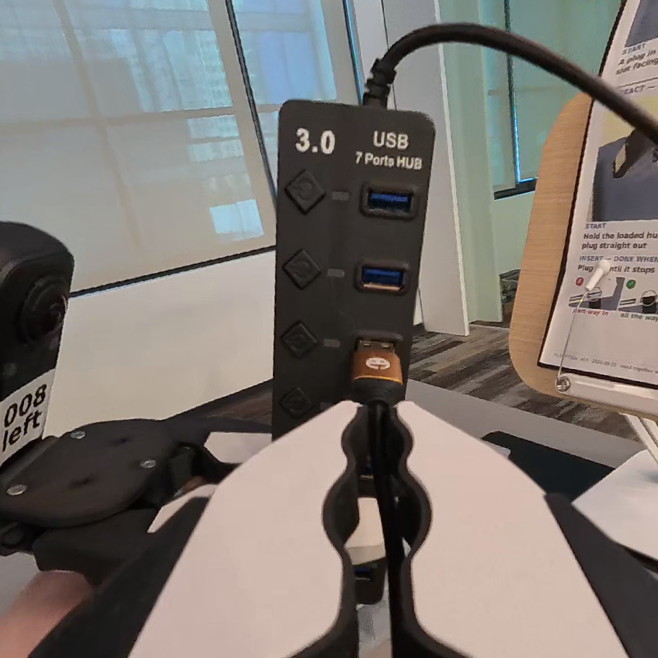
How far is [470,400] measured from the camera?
2.407 ft

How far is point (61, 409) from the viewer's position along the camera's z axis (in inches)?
105.82

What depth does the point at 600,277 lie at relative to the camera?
0.391 meters

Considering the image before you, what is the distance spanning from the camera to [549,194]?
0.449 meters

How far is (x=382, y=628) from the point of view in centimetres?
34.3

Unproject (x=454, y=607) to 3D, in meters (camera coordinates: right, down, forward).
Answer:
(0.018, 0.039, 0.067)

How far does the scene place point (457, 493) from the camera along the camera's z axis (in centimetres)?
9.1

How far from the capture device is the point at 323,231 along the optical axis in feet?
0.555

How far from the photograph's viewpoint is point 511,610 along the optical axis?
0.066 metres

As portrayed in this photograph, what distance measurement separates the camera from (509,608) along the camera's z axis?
0.217 feet
